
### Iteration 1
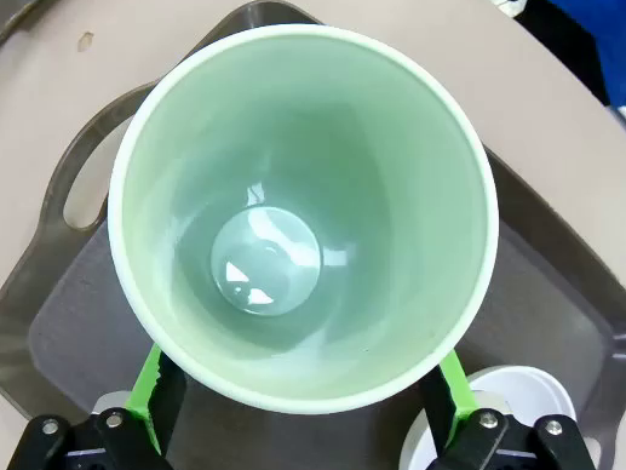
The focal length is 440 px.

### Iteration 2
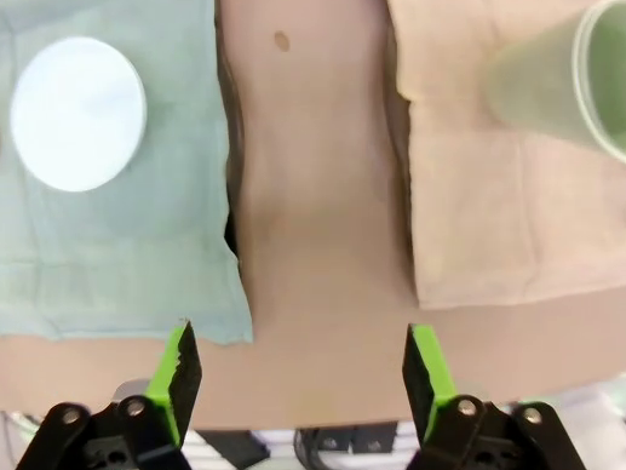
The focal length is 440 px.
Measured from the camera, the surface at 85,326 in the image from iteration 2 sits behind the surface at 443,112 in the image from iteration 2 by 62 mm.
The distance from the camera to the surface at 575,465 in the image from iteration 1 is 82 mm.
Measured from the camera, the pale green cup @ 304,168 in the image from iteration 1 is 169 mm away.
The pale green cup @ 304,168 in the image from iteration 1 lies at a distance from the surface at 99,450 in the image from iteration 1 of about 121 mm.
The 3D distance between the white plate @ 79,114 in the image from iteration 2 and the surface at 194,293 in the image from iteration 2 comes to 170 mm.
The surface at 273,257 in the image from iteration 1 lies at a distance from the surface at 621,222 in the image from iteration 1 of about 290 mm.
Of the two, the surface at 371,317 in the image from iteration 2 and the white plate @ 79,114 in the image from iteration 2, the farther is the surface at 371,317 in the image from iteration 2.
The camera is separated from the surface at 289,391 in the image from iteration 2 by 406 mm.
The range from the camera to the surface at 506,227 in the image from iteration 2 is 343 mm.
